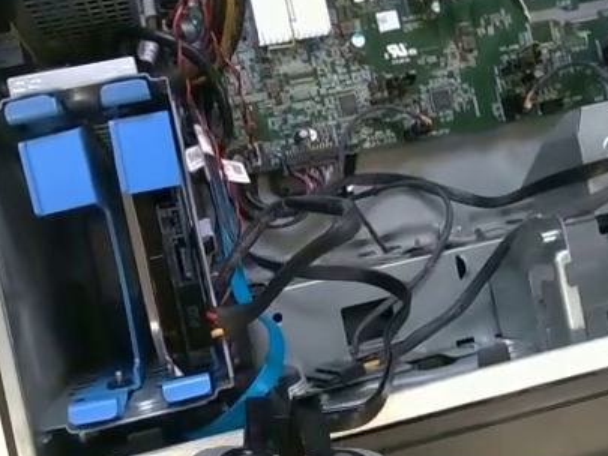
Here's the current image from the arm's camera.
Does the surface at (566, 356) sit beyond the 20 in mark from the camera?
No.

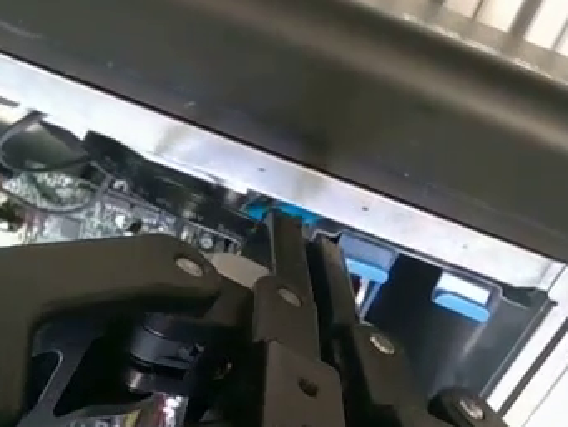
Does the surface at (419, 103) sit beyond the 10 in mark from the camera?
No.

